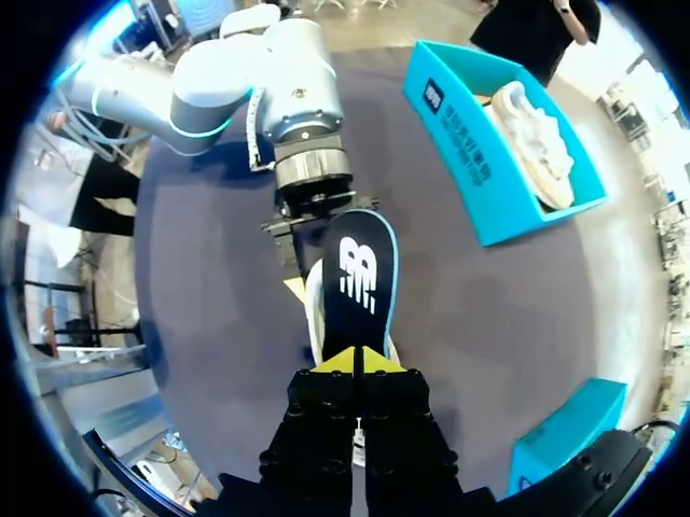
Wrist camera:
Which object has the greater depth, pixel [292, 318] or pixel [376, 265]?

Pixel [292, 318]

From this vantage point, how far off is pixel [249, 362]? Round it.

Roughly 11 inches

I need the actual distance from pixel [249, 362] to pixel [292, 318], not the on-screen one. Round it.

Roughly 4 inches

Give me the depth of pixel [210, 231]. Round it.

Roughly 12 inches

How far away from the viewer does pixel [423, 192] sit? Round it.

Roughly 13 inches

